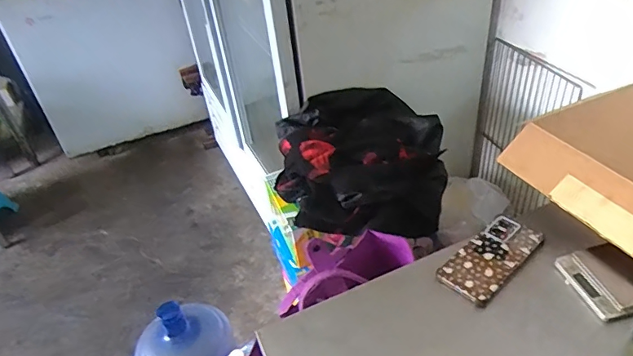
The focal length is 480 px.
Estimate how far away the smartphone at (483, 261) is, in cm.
69.9
